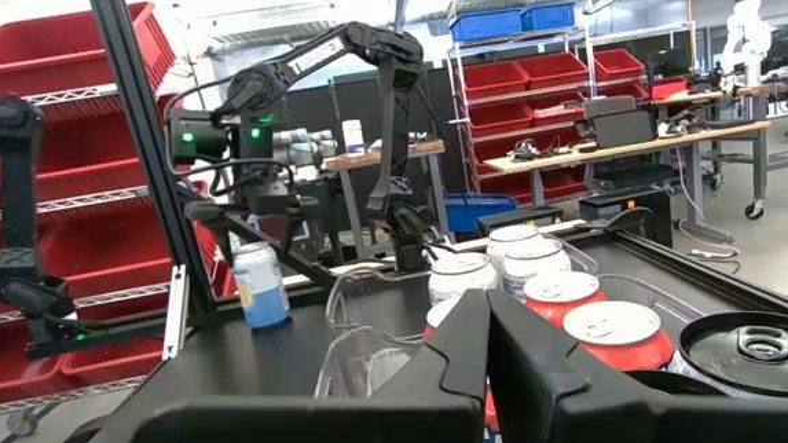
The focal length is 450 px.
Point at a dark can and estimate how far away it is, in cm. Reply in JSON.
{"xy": [763, 355], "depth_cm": 15.5}
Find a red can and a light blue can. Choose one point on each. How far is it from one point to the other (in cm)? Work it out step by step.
Red can: pixel (618, 326), depth ≈ 25.5 cm
Light blue can: pixel (256, 264), depth ≈ 63.8 cm
Difference in the image plane ≈ 36.4 cm
Depth difference = 63.8 - 25.5 = 38.3 cm
Distance = √(difference in the image plane² + depth difference²) = √(36.4² + 38.3²) = 52.8 cm
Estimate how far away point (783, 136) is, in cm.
468.4
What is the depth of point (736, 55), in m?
3.288
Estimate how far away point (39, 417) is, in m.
1.863
